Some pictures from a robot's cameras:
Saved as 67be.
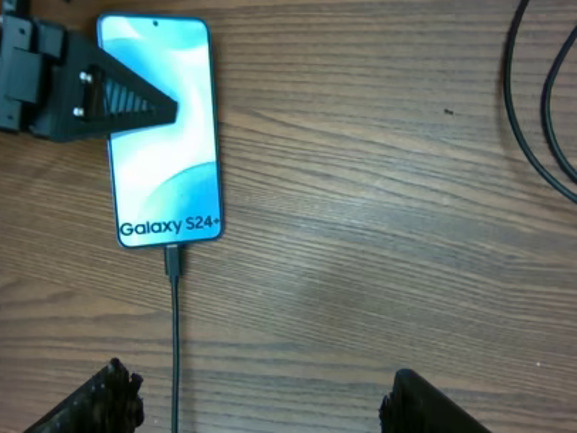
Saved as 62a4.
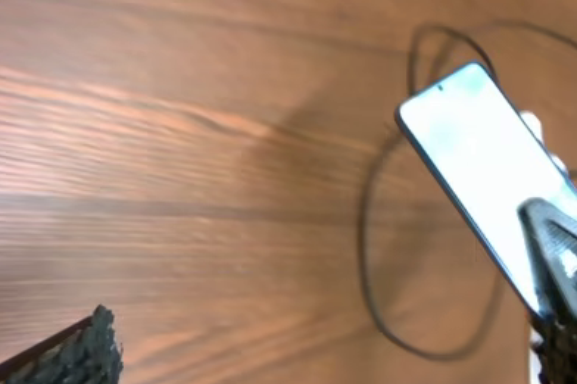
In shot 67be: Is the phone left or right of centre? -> left
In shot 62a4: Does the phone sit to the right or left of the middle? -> right
